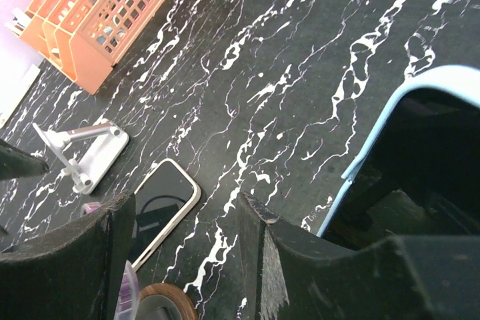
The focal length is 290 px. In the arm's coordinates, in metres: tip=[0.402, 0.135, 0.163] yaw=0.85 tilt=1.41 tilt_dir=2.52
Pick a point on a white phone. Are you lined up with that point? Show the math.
White phone: at (163, 200)
Going straight down, the gripper lands at: (274, 249)
Gap right in the image ~ -0.120 m
Gap up in the image ~ 0.069 m
Image right, in the arm's axes = (cos(yaw), sin(yaw)) = (cos(0.85), sin(0.85)) = (0.660, 0.751)
Image up, in the arm's axes = (-sin(yaw), cos(yaw)) = (-0.751, 0.660)
Move = gap right * image right + gap up * image up = -0.120 * (0.660, 0.751) + 0.069 * (-0.751, 0.660) = (-0.131, -0.045) m
Target = tip + move = (0.402, 0.135) + (-0.131, -0.045) = (0.271, 0.090) m
Length of the move = sqrt((-0.131)**2 + (-0.045)**2) = 0.139 m
Lined up (within 0.02 m)? 0.139 >= 0.02, so no
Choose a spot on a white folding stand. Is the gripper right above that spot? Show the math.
White folding stand: at (103, 152)
Going straight down, the gripper lands at: (274, 249)
Gap right in the image ~ -0.236 m
Gap up in the image ~ 0.170 m
Image right, in the arm's axes = (cos(yaw), sin(yaw)) = (cos(0.85), sin(0.85)) = (0.660, 0.751)
Image up, in the arm's axes = (-sin(yaw), cos(yaw)) = (-0.751, 0.660)
Move = gap right * image right + gap up * image up = -0.236 * (0.660, 0.751) + 0.170 * (-0.751, 0.660) = (-0.283, -0.065) m
Target = tip + move = (0.402, 0.135) + (-0.283, -0.065) = (0.119, 0.070) m
Length of the move = sqrt((-0.283)**2 + (-0.065)**2) = 0.290 m
Lined up (within 0.02 m)? 0.290 >= 0.02, so no
